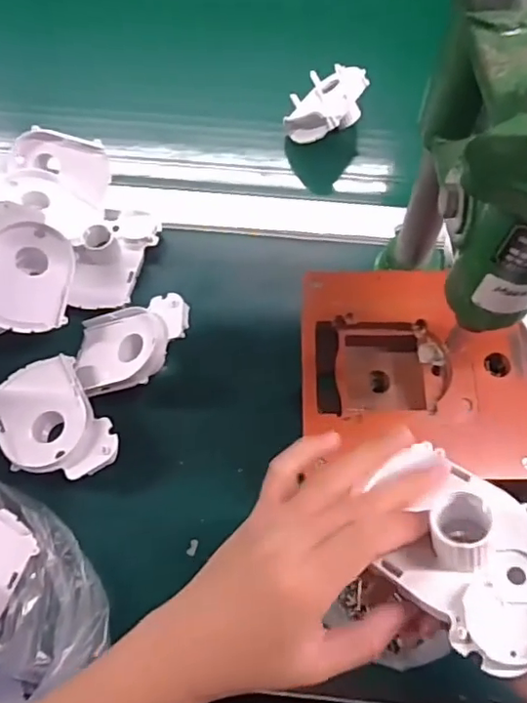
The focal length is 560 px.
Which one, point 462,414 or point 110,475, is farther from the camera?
point 110,475

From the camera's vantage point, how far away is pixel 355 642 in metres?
0.248

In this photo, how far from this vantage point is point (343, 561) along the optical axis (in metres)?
0.244

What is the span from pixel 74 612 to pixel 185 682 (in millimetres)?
162

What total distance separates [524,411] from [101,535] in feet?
0.975

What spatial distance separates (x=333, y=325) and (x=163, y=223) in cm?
20.1

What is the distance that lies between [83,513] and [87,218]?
252mm

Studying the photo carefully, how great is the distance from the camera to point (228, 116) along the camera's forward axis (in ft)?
5.886

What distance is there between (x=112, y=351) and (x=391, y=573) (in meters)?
0.278

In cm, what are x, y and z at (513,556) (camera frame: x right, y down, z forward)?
(11.0, 9.0, 24.6)

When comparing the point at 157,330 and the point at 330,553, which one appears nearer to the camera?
the point at 330,553

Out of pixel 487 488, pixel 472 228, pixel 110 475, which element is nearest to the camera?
pixel 472 228

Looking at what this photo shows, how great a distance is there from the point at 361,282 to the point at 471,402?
11.5 cm

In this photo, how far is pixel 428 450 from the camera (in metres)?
0.288

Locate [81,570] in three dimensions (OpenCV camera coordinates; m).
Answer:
(-0.121, 0.146, 0.391)

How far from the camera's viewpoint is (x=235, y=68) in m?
1.711

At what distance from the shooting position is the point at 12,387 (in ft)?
1.416

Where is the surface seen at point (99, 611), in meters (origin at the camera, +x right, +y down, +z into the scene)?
(-0.108, 0.171, 0.385)

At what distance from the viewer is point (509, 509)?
259mm

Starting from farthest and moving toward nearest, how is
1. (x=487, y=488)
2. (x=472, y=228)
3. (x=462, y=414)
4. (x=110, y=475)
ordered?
(x=110, y=475), (x=462, y=414), (x=487, y=488), (x=472, y=228)

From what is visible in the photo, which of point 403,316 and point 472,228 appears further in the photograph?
point 403,316

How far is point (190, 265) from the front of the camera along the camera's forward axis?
1.645 ft

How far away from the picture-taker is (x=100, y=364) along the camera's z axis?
1.464 feet
